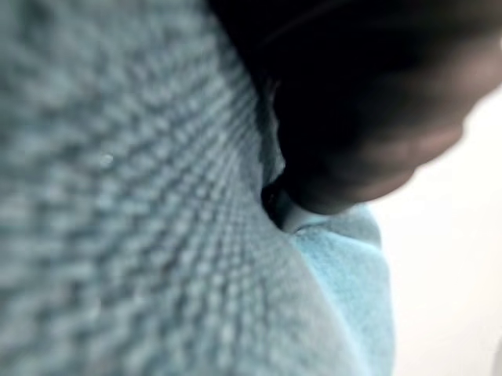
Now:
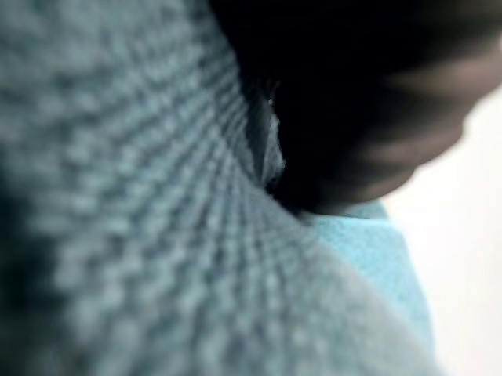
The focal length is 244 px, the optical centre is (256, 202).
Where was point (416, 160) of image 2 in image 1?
on the gripper
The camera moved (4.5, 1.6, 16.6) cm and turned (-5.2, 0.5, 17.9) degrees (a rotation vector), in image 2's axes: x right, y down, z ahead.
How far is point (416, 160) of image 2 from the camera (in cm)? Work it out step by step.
Same point in image 1: it moves with the camera, so can't triangulate
Depth ≈ 6.5 cm
